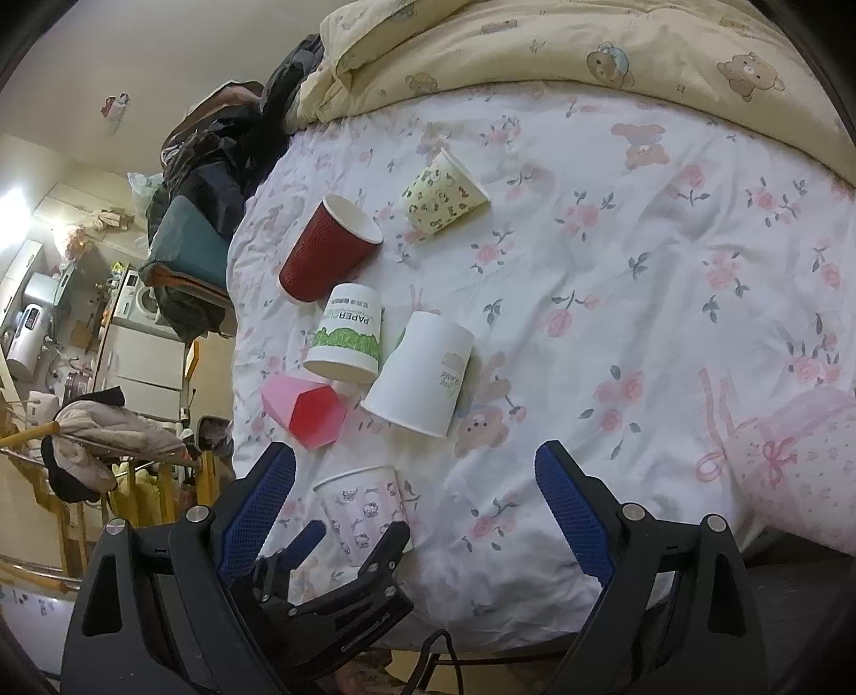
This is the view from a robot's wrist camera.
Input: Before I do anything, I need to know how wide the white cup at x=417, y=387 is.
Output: 5.6 centimeters.
